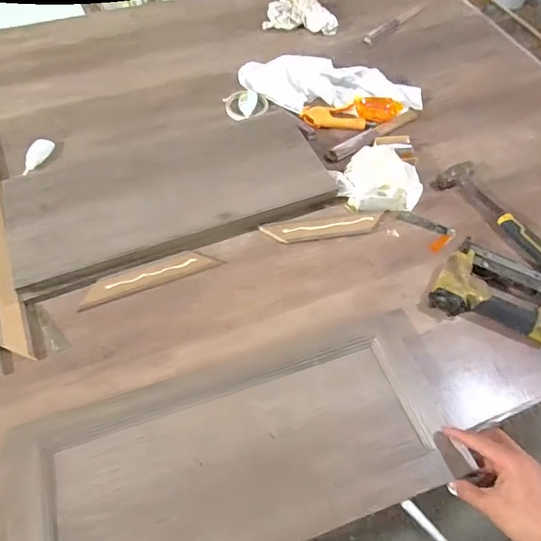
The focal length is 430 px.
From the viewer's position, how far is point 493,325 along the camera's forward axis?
658 mm

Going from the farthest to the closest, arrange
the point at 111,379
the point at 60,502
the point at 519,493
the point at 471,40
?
the point at 471,40 > the point at 111,379 > the point at 60,502 > the point at 519,493

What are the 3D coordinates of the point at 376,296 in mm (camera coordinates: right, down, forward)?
(166, 41, 676)

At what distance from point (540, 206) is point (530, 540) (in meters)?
0.553

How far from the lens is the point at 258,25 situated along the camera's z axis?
1.047m

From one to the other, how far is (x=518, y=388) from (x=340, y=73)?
71.7 cm

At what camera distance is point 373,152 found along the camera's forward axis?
0.787 meters

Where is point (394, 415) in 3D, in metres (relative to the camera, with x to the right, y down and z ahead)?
(0.163, 0.191, 0.569)

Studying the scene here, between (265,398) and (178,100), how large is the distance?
2.232 ft

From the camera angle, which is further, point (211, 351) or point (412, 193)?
point (412, 193)

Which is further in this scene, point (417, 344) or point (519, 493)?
point (417, 344)

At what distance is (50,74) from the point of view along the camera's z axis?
3.014 ft

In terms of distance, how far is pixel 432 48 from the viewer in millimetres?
1024

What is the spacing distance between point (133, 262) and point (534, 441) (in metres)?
1.439

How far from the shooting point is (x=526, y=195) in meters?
0.784

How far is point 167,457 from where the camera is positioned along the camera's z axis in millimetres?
530

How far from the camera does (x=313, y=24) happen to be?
105.1cm

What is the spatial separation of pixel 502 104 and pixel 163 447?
3.040ft

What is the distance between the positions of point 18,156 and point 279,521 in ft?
2.593

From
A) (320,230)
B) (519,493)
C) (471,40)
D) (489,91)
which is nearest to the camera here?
(519,493)

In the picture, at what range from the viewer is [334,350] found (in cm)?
63.1

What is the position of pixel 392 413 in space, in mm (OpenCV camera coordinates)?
(161, 189, 570)

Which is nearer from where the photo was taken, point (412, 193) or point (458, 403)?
point (458, 403)
